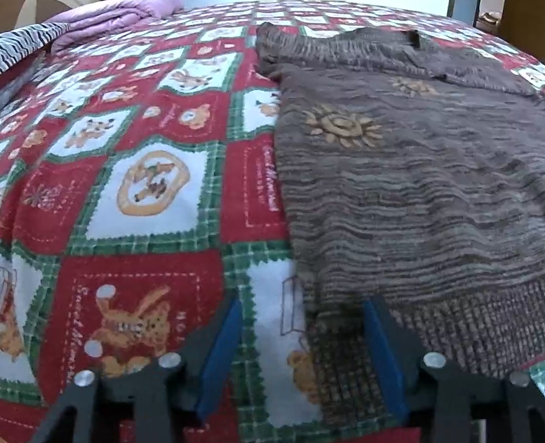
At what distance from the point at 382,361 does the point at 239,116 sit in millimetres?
204

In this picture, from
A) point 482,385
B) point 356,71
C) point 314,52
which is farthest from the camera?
point 314,52

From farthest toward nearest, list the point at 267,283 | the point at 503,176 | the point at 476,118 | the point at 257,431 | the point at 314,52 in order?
1. the point at 314,52
2. the point at 476,118
3. the point at 503,176
4. the point at 267,283
5. the point at 257,431

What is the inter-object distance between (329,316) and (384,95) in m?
0.222

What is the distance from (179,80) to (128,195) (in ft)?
0.632

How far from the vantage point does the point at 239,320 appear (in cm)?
10.9

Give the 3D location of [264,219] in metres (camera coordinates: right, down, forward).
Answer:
(-0.004, -0.001, 0.154)

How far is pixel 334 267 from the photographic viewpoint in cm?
13.3

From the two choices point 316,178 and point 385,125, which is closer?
point 316,178

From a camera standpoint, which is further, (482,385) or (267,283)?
(267,283)

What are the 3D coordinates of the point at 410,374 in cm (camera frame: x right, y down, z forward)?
(3.6, 4.1, 6.7)

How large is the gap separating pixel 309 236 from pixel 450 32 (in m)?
0.956

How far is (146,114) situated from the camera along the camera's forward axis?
0.803ft

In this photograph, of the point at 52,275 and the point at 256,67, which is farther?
the point at 256,67

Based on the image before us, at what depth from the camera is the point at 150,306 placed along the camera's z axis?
5.01 inches

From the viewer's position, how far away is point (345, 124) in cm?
20.3

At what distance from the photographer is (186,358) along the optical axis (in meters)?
0.076

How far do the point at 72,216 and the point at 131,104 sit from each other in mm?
162

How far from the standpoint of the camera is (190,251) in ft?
0.474

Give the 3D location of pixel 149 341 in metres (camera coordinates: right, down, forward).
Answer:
(-0.055, 0.052, 0.118)

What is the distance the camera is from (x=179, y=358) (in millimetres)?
73

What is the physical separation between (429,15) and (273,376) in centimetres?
149.3

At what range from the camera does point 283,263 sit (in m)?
0.138
